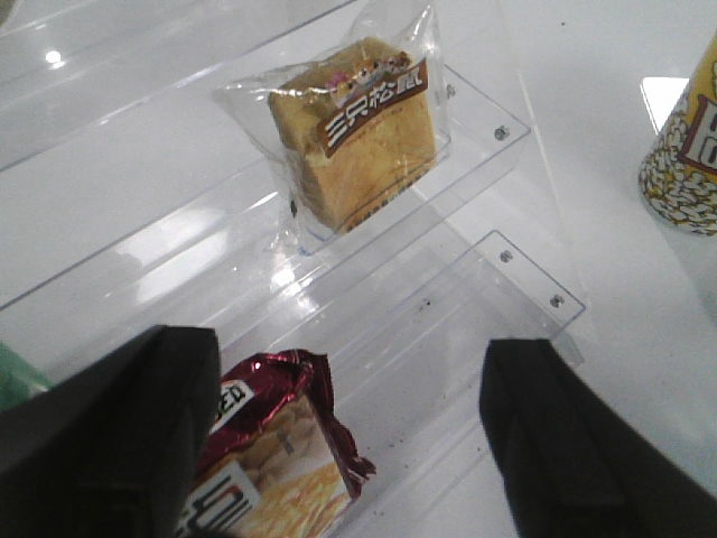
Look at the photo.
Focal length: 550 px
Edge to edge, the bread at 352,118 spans 7.6 centimetres.
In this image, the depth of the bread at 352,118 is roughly 24.1 centimetres.
